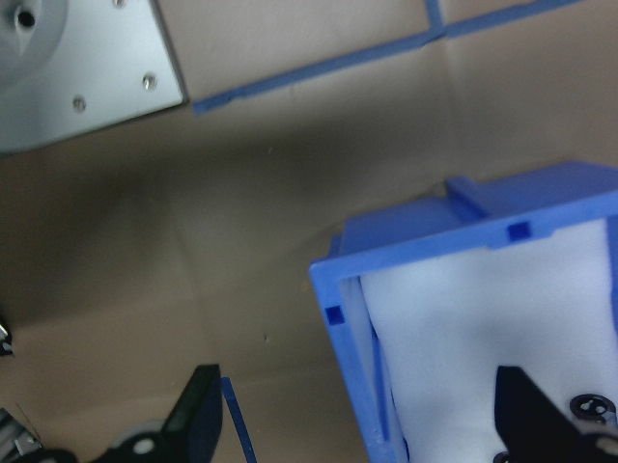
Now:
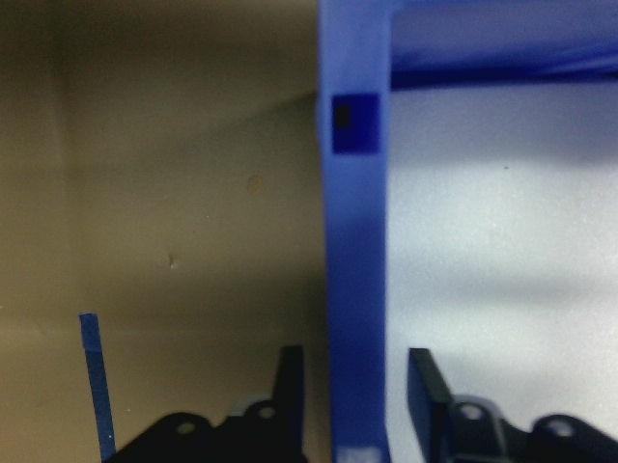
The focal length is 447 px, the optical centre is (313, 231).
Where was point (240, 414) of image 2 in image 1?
on the gripper
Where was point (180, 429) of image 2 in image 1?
on the gripper
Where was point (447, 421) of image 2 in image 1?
on the gripper
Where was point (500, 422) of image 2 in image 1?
on the gripper
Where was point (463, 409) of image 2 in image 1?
on the gripper
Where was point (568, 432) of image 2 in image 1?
on the gripper
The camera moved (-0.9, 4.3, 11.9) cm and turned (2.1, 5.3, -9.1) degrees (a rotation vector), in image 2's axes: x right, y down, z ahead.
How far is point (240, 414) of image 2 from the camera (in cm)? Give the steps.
Match in image 1: it moves with the camera, so can't triangulate
Depth by eye: about 11.2 cm
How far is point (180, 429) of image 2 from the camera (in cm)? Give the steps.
Match in image 1: it moves with the camera, so can't triangulate
Depth by eye: about 10.4 cm
